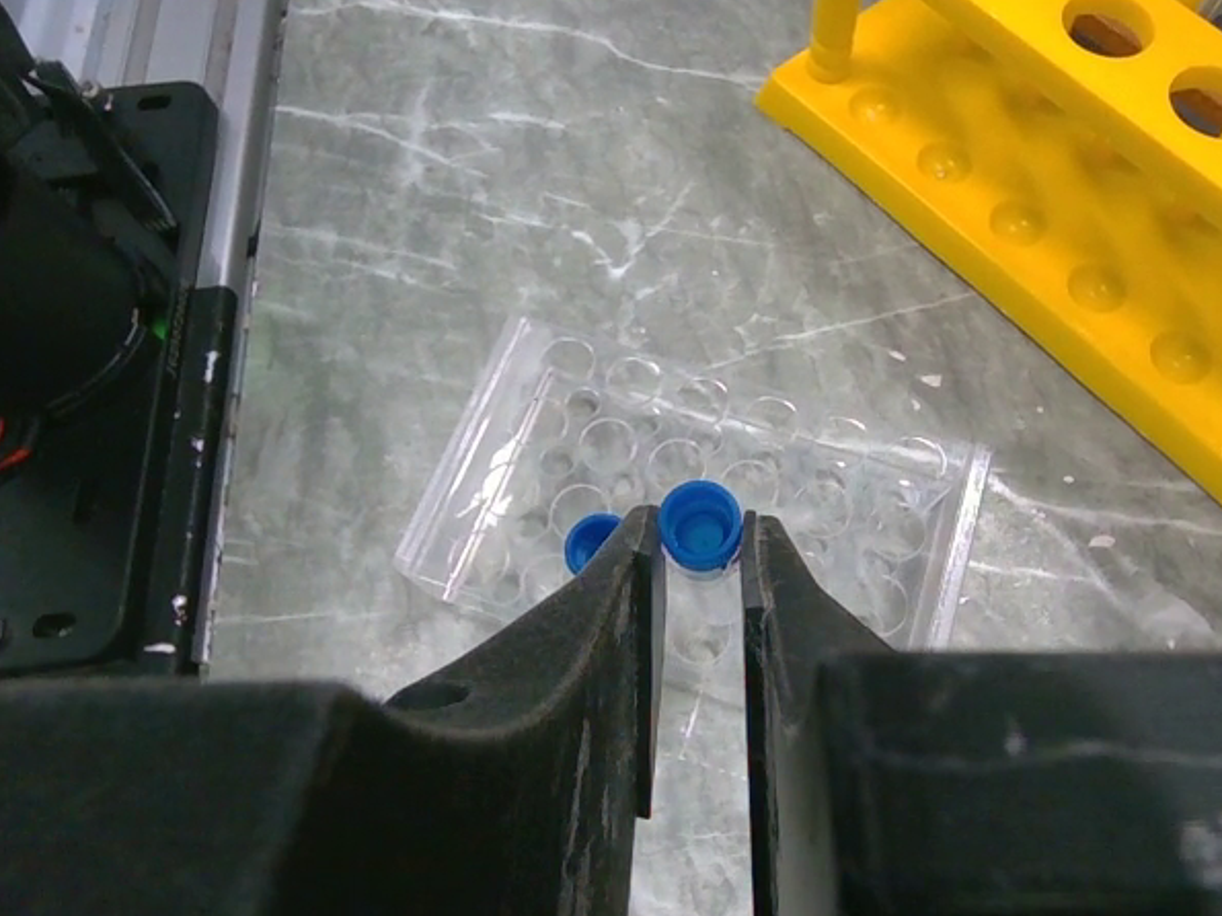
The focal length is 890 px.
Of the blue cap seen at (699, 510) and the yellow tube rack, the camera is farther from the yellow tube rack.
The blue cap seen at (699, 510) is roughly 0.012 meters across.
